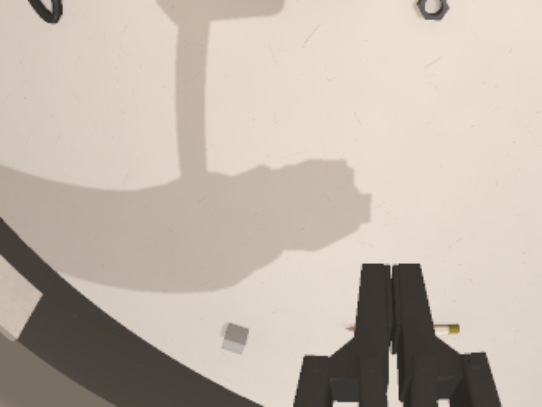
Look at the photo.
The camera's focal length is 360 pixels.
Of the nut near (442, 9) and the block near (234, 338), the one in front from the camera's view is the nut.
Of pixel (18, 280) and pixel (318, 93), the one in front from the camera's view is pixel (318, 93).
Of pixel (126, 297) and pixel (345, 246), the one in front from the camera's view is pixel (345, 246).
